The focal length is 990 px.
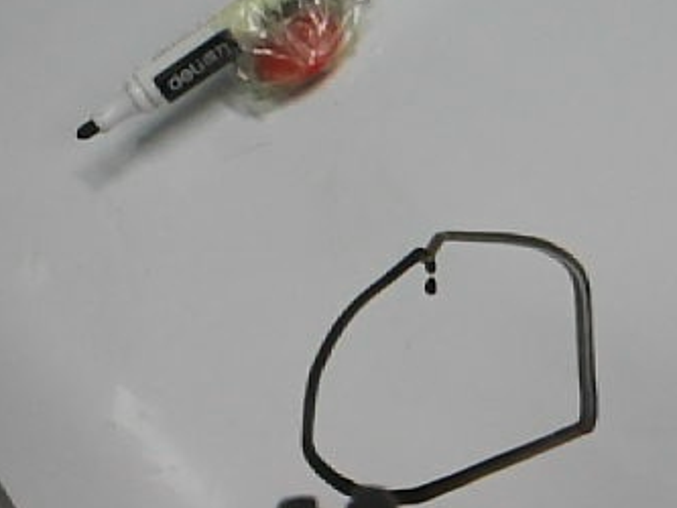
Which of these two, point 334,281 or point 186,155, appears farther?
point 186,155

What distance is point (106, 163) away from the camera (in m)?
0.34

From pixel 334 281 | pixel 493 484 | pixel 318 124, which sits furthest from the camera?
pixel 318 124

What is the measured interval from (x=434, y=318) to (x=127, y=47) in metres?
0.17

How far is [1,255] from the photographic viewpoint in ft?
1.12

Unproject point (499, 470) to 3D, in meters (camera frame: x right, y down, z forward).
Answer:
(0.040, 0.054, 0.248)

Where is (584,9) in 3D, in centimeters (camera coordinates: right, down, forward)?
(7.3, -7.3, 30.0)

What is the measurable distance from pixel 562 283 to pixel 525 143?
0.152ft

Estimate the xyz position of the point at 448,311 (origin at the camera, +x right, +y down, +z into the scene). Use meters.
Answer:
(0.030, 0.016, 0.272)

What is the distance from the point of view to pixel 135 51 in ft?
1.20

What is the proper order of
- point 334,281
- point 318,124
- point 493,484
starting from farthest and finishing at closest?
point 318,124 > point 334,281 > point 493,484

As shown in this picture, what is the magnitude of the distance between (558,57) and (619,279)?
75 millimetres

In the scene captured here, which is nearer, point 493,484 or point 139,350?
point 493,484

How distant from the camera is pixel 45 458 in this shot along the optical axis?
11.71 inches

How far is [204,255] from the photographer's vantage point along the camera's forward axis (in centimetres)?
31.2

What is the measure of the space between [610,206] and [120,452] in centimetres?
15.6

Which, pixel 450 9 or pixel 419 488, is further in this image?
pixel 450 9

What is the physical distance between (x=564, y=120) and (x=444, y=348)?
0.07m

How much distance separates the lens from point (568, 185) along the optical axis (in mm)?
277

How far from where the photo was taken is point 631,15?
29.2 cm

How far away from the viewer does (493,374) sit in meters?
0.26

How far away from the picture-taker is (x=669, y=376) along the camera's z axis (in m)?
0.24

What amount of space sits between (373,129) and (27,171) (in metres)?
0.13
